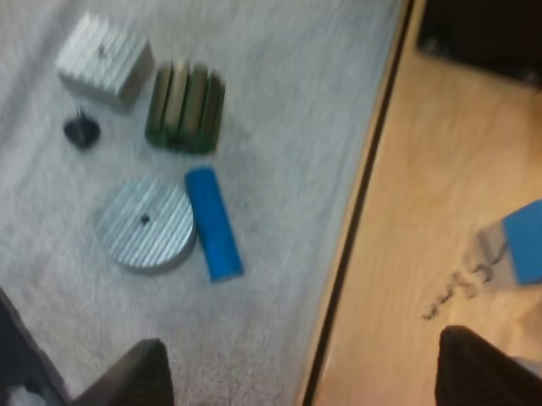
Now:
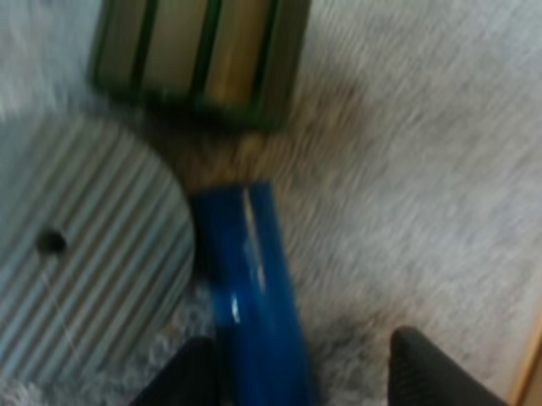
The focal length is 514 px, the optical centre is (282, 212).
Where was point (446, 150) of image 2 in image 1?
[287, 152]
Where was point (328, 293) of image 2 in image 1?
[242, 209]
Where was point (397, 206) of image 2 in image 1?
[269, 174]
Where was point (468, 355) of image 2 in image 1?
[306, 231]
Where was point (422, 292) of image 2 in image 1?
[282, 206]
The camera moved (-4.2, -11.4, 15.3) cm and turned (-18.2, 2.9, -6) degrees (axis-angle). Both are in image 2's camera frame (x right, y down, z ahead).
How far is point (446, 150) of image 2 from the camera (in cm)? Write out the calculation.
In image 1: (287, 152)
Lens distortion: small
Without the rotation = (287, 152) rotated by (18.2, -2.9, 6) degrees = (276, -26)
Parallax in y = -26 - 150 = -176 px
Pixels from centre = -26 - 212 = -238 px
Depth = (focal length × move down - pixels from centre × move ahead) / parallax = (514 × (-11.4) - (-238) × 15.3) / (-176) = (-5859.6 - (-3641.4)) / (-176) = -2218.2 / (-176) = 12.6 cm
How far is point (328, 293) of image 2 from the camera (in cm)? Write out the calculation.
In image 1: (242, 209)
Lens distortion: small
Without the rotation = (242, 209) rotated by (18.2, -2.9, 6) degrees = (222, 33)
Parallax in y = 33 - 293 = -260 px
Pixels from centre = 33 - 212 = -179 px
Depth = (focal length × move down - pixels from centre × move ahead) / parallax = (514 × (-11.4) - (-179) × 15.3) / (-260) = (-5859.6 - (-2738.7)) / (-260) = -3120.9 / (-260) = 12.0 cm
